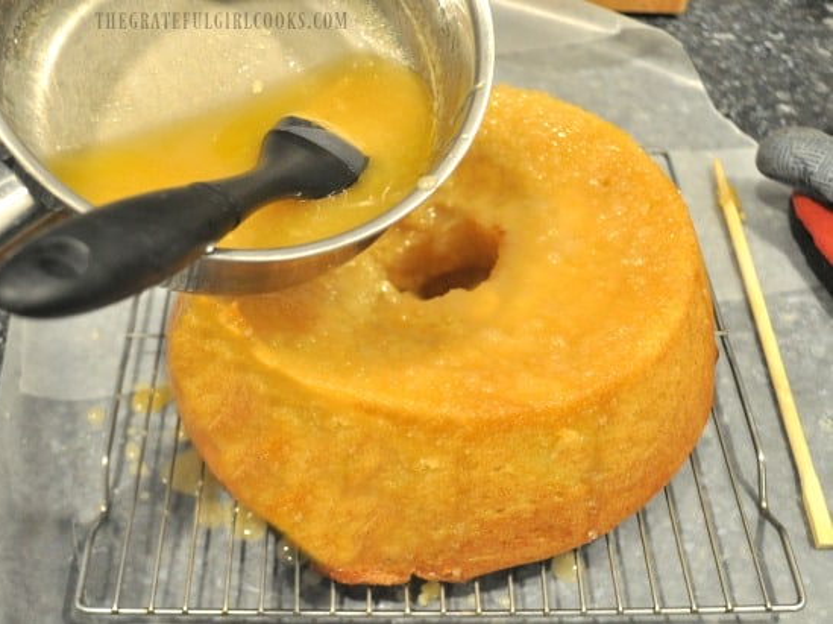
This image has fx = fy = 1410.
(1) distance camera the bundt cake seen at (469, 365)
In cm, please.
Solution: 54.1
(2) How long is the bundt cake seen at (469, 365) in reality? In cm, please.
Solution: 20.9
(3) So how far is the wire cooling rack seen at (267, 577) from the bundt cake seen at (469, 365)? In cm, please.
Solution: 13.7
